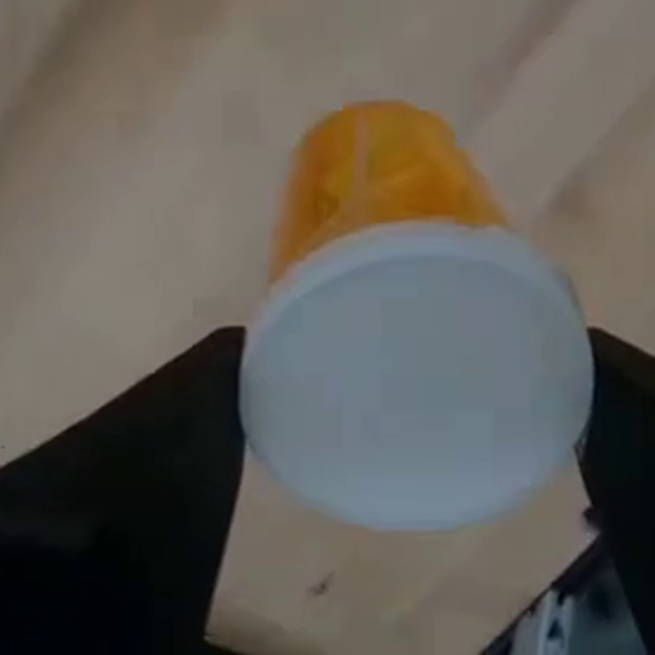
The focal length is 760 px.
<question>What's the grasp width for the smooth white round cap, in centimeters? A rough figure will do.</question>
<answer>4</answer>
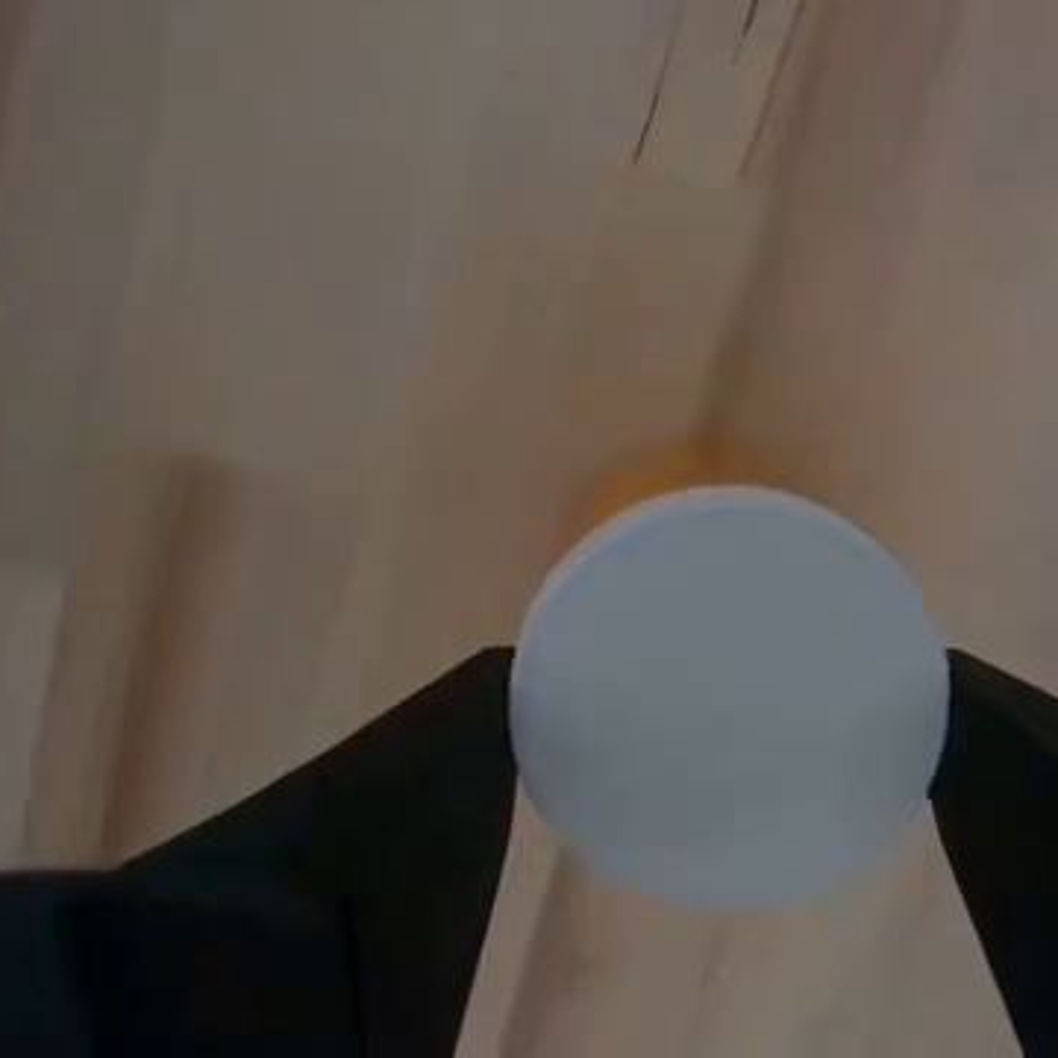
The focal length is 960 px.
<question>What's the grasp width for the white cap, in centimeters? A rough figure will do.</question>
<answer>4</answer>
